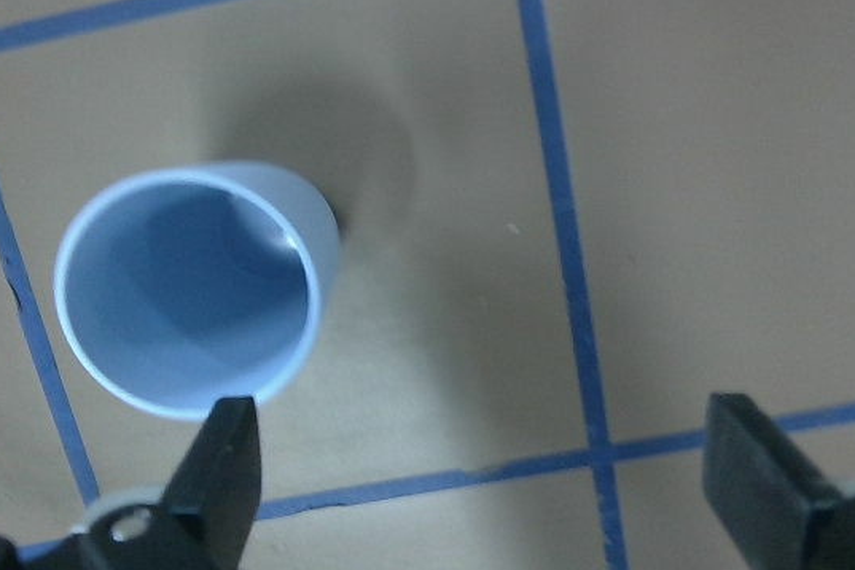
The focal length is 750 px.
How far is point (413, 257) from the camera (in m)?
0.32
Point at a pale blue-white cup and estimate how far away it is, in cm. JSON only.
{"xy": [193, 274], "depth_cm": 29.8}
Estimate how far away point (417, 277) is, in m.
0.33
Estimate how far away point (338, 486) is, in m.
0.35
